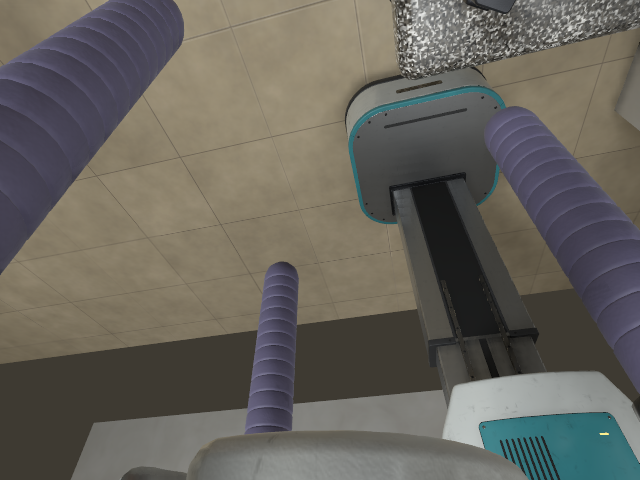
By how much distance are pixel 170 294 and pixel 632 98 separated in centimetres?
237.2

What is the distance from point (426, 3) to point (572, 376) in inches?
22.94

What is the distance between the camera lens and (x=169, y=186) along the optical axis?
1596 millimetres

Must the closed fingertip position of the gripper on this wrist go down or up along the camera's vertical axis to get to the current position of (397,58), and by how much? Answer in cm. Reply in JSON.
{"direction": "up", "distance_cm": 15.5}

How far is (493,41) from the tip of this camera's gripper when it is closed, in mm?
301

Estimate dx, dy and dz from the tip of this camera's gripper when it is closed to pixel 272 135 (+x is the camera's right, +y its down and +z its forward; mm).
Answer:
(-189, -385, 1281)

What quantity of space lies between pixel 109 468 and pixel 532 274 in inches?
163.03

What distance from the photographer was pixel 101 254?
1.919m

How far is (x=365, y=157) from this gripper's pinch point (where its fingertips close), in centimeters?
109.5

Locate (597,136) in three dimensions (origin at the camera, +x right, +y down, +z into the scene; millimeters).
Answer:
(1115, -416, 1432)

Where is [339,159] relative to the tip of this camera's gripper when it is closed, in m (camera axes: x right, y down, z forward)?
(0.082, -0.308, 1.363)

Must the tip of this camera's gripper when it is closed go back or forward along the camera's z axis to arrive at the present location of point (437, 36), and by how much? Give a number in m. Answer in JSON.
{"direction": "forward", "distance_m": 0.196}

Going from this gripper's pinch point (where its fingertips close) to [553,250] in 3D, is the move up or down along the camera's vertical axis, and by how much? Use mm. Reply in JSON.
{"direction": "down", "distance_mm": 34}

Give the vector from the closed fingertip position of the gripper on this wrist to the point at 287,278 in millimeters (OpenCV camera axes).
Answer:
(-15, 50, 30)

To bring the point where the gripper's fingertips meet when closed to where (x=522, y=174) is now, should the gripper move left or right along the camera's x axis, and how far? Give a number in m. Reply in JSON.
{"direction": "right", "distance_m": 0.057}

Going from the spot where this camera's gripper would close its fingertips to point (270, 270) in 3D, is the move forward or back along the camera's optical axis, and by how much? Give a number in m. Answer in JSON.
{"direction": "forward", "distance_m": 0.034}

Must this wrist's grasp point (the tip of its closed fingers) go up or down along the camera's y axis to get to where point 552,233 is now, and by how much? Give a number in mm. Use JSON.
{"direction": "down", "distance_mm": 30}

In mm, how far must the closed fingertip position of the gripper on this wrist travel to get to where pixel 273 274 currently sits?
62

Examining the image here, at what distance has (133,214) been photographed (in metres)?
1.715

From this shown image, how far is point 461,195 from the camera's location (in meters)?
1.177
